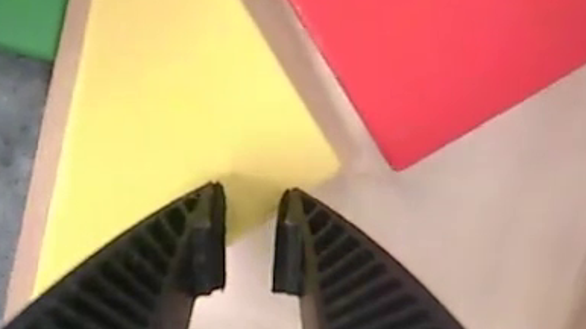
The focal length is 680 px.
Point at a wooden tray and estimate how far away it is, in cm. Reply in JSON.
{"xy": [548, 223], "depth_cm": 13.5}
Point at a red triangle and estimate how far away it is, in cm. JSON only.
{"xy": [444, 6], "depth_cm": 12.0}
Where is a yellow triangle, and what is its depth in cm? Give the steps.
Pixel: (184, 102)
Endpoints: (81, 61), (304, 106)
Size in pixels = sqrt((304 - 81)^2 + (106 - 61)^2) = 227 px
Actual size ≈ 4.0 cm
Depth = focal length * actual size / size in pixels = 680 * 4.0 / 227 = 12.0 cm
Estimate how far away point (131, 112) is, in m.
0.12
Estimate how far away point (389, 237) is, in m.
0.14
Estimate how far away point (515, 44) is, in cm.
12.1
